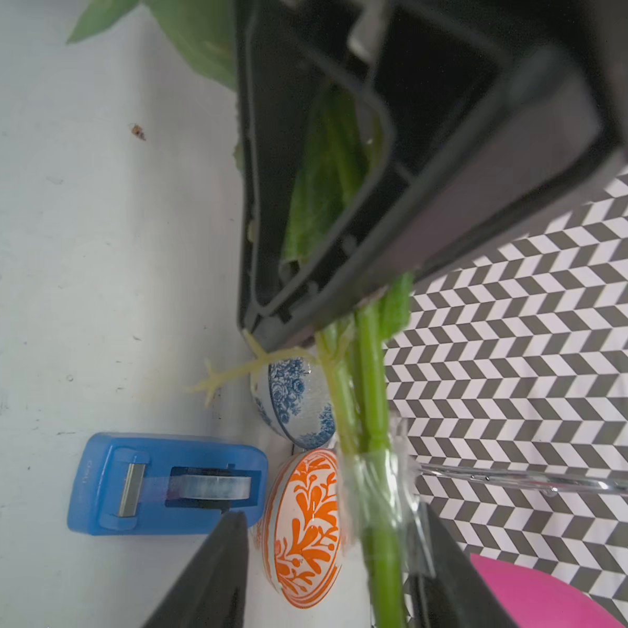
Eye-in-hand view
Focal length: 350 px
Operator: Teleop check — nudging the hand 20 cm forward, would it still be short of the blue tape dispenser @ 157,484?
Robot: No
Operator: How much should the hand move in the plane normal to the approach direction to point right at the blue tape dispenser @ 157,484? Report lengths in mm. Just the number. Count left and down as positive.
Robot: +91, +91
